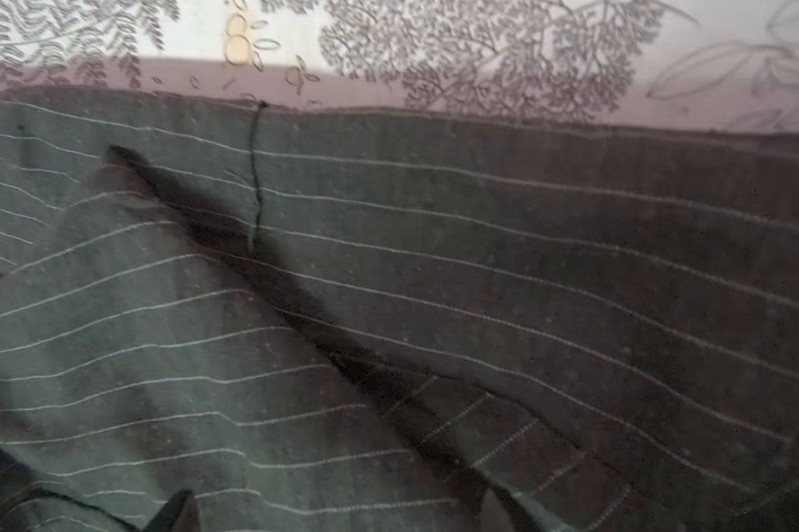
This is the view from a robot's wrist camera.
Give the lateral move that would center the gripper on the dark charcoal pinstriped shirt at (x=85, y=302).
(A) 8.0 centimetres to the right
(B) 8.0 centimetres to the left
(B) 8.0 centimetres to the left
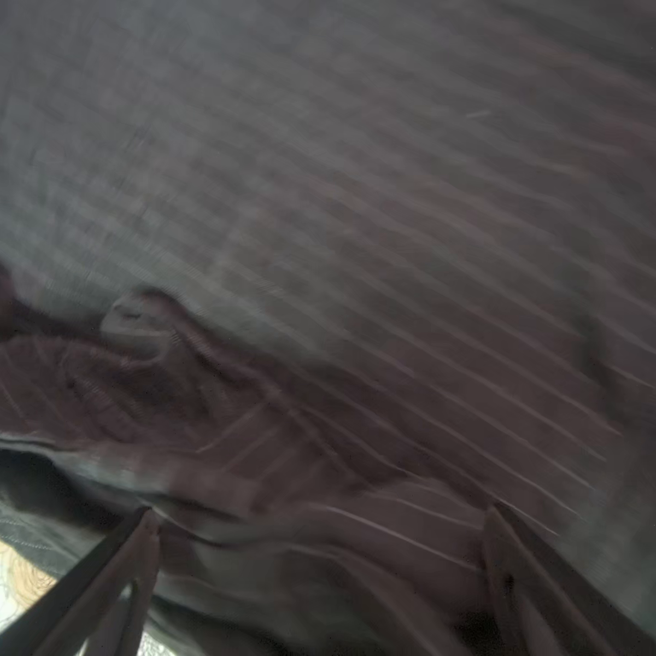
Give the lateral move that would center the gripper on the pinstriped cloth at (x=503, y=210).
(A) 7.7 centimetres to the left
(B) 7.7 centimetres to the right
(B) 7.7 centimetres to the right
